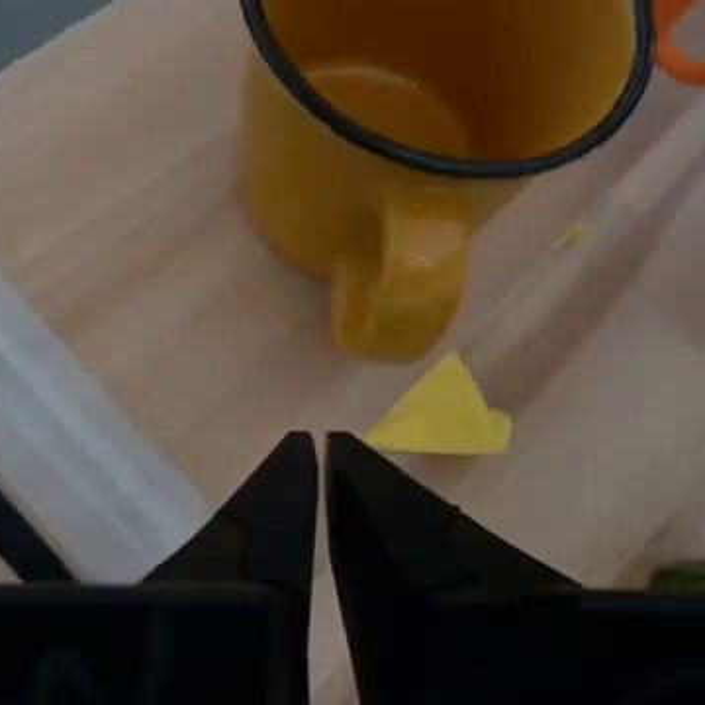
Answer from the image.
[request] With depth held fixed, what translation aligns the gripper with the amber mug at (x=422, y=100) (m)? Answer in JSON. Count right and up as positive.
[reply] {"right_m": 0.051, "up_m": 0.067}
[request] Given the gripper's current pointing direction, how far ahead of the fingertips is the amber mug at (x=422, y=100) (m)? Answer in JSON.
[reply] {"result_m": 0.185}
